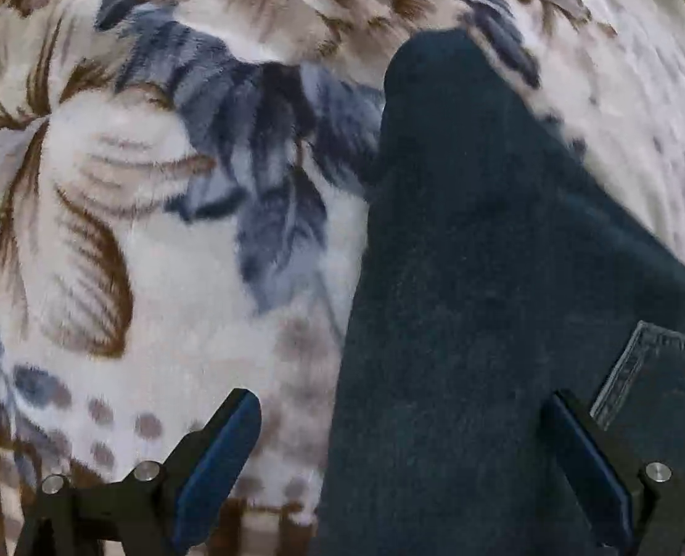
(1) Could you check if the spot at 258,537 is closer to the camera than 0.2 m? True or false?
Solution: True.
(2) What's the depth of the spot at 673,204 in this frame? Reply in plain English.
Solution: Its depth is about 0.201 m.
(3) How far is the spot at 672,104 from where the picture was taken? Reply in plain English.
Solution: It's about 0.207 m away.
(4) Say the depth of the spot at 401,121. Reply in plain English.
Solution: It's 0.137 m away.
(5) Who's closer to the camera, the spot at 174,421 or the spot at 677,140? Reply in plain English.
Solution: That would be the spot at 174,421.
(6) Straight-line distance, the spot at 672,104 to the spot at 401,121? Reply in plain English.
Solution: approx 0.282 m
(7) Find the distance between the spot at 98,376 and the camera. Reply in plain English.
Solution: It's roughly 0.113 m from the lens.
